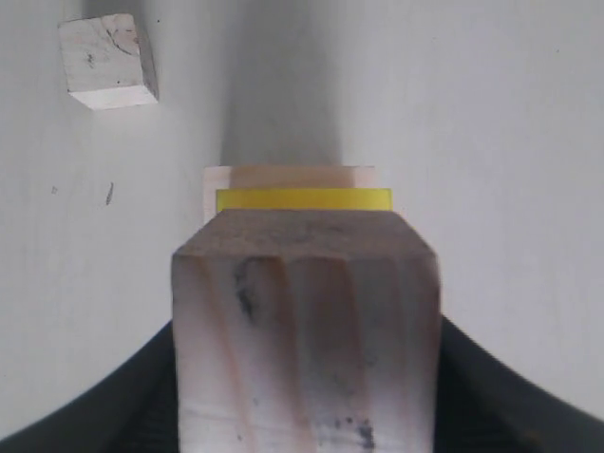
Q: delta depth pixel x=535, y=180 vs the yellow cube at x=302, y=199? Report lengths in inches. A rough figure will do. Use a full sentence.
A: The extra depth of pixel x=535, y=180 over the yellow cube at x=302, y=199 is 6 inches.
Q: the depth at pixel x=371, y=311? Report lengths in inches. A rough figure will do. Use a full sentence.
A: Measured from the camera, pixel x=371, y=311 is 3 inches away.
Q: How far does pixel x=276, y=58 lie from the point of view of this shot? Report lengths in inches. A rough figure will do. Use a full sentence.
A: The camera is separated from pixel x=276, y=58 by 12 inches.
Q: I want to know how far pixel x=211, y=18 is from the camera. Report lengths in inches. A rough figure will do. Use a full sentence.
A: The depth of pixel x=211, y=18 is 12 inches.
